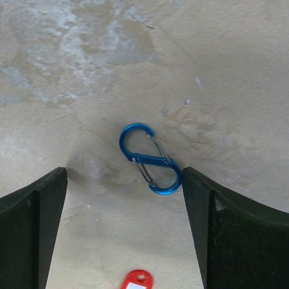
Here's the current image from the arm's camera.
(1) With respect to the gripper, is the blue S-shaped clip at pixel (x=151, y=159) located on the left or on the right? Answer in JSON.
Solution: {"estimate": "right"}
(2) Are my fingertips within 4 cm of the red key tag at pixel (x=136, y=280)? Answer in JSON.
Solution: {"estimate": false}
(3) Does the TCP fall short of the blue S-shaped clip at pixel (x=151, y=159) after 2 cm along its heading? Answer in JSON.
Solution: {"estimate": false}
